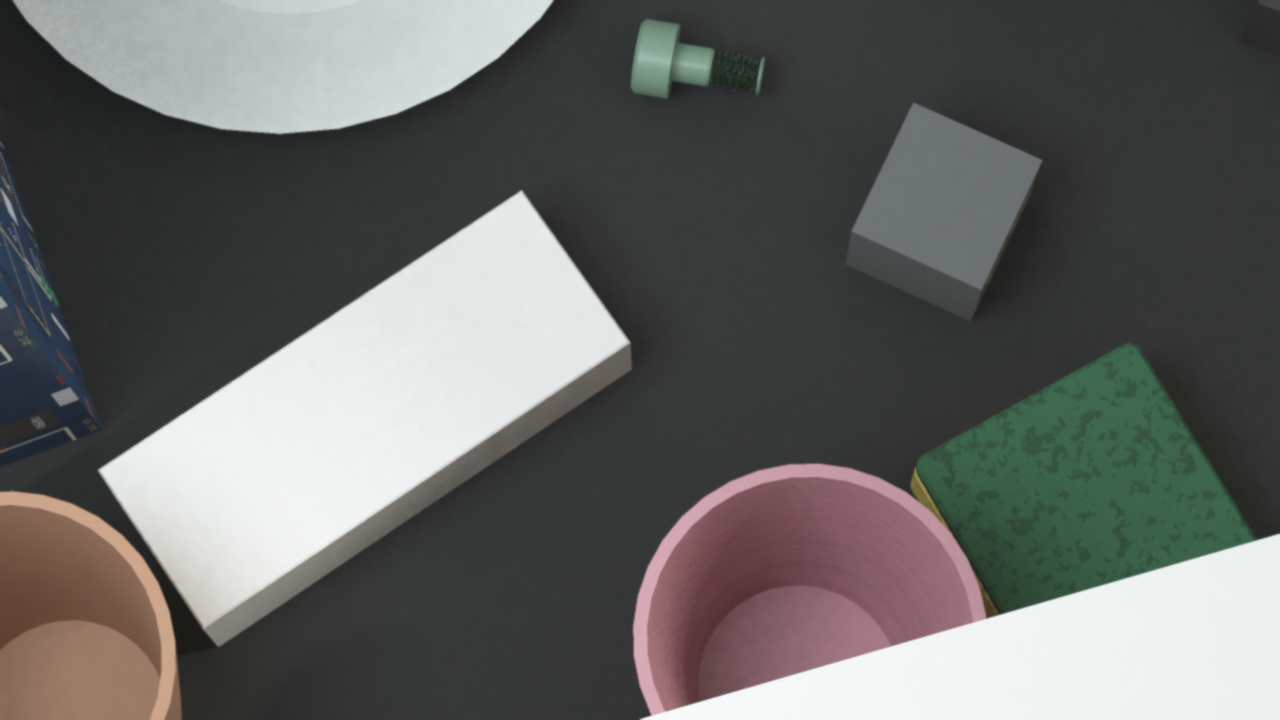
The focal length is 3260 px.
range the bolt located at <686, 63> to the point at <812, 169> (millimeters): 42
viewer distance to the block located at <942, 211> (millimeters): 795
estimated depth of the bolt located at <686, 63> (millimeters): 822
